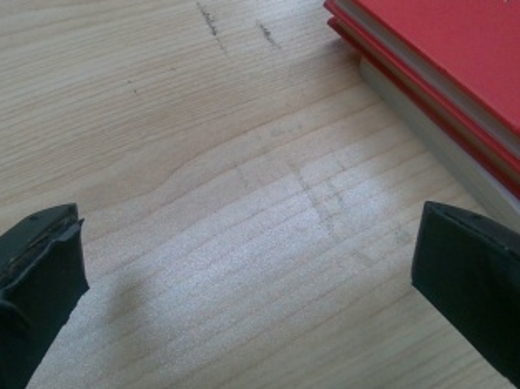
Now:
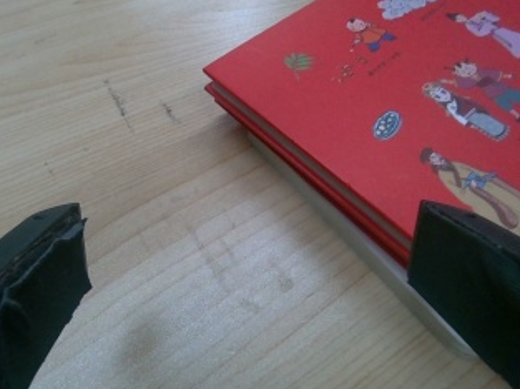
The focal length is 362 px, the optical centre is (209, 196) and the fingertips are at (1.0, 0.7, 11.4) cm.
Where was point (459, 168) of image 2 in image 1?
out of view
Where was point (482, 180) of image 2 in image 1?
out of view
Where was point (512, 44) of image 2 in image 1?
out of view
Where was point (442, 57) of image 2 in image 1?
out of view
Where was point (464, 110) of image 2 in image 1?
out of view
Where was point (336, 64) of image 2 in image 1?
out of view
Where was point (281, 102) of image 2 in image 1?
[428, 24]
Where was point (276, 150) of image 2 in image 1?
[406, 84]
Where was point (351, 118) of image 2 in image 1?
out of view
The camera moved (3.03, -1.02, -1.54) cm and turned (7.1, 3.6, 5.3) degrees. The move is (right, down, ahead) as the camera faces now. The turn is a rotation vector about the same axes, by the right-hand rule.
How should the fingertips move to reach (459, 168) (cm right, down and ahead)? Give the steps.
Match in image 1: out of view, so can't triangulate
Depth by eye ≈ 12.4 cm
Right of the camera = (x − centre x) × depth ÷ focal length = (459 − 209) × 12.4 ÷ 362 = 8.6 cm
Down from the camera = (y − centre y) × depth ÷ focal length = (168 − 196) × 12.4 ÷ 362 = -1.0 cm
Offset = (right, down, depth) − fingertips = (8.6, -1.0, 12.4) − (1.0, 0.7, 11.4) = (7.6, -1.7, 1.0) cm
Between the fingers? no
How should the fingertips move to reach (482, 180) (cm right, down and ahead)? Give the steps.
Match in image 1: out of view, so can't triangulate
Depth by eye ≈ 12.1 cm
Right of the camera = (x − centre x) × depth ÷ focal length = (482 − 209) × 12.1 ÷ 362 = 9.1 cm
Down from the camera = (y − centre y) × depth ÷ focal length = (180 − 196) × 12.1 ÷ 362 = -0.5 cm
Offset = (right, down, depth) − fingertips = (9.1, -0.5, 12.1) − (1.0, 0.7, 11.4) = (8.1, -1.2, 0.7) cm
Between the fingers? no
